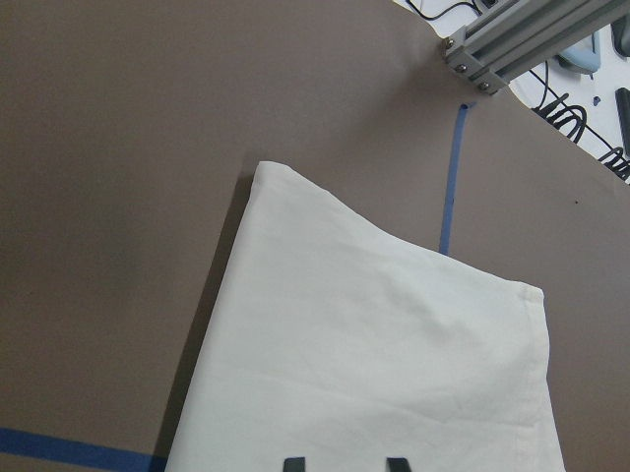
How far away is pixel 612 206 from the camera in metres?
0.548

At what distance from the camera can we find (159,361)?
0.246 m

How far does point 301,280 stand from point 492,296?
188mm

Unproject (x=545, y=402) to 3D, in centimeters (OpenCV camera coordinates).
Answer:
(19.9, 14.2, 39.6)

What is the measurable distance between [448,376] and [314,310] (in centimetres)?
12.5

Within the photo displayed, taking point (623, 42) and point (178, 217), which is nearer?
point (178, 217)

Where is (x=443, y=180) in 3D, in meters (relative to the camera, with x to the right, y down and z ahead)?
(0.111, -0.051, 0.398)

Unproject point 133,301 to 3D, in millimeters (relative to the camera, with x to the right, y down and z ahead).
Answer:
(-98, 34, 246)

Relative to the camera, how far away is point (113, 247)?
247 mm

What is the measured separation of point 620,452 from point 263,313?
1.300ft

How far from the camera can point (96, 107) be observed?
260 millimetres

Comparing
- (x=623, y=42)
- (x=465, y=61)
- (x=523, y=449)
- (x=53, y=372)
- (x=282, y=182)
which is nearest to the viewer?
(x=53, y=372)

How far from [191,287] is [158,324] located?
1.08 inches

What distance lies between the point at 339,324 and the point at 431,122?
20.8cm

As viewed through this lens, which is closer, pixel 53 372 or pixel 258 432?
pixel 53 372

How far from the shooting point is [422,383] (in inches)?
13.09

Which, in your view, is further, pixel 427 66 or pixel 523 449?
pixel 427 66

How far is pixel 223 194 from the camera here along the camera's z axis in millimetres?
288

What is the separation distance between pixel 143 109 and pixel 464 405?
0.306 metres

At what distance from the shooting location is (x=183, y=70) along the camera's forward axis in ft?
0.963

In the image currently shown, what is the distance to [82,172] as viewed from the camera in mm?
248

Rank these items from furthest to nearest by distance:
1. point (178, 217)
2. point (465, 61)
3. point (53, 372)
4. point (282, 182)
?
point (465, 61) → point (282, 182) → point (178, 217) → point (53, 372)

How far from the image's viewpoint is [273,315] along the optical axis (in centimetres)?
28.5
